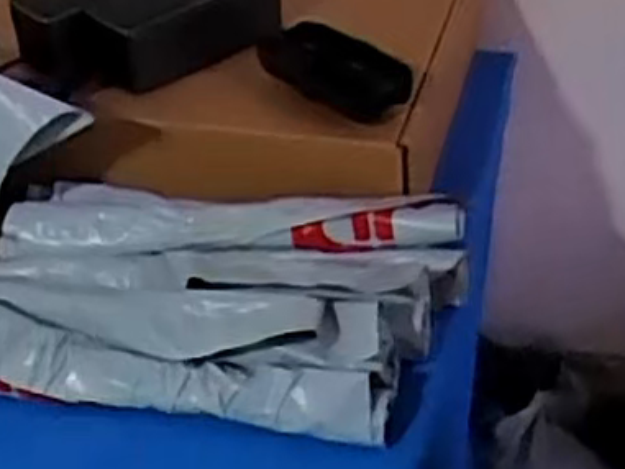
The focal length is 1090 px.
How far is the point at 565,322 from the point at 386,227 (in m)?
0.456

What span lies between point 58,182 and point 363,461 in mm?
281

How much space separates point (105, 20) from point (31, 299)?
0.606 feet

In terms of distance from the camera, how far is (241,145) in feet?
2.198

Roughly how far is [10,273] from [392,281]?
0.741ft

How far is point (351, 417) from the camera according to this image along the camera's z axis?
0.558m

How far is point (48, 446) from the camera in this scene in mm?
584

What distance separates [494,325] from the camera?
1.054m

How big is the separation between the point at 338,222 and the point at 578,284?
0.425 metres

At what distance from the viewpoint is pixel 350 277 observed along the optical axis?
0.605 meters

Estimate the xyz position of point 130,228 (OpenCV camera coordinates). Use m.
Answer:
(-0.110, -0.003, 0.661)

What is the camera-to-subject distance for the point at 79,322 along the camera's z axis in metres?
0.617

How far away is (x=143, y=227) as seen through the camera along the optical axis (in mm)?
661

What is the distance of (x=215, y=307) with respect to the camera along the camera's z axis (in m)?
0.588

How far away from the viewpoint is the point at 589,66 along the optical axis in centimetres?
85.1

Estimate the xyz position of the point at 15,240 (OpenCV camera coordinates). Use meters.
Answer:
(-0.182, 0.004, 0.669)

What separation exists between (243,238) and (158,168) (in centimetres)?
9.3

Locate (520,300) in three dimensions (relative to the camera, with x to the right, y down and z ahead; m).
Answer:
(0.197, 0.063, 1.039)
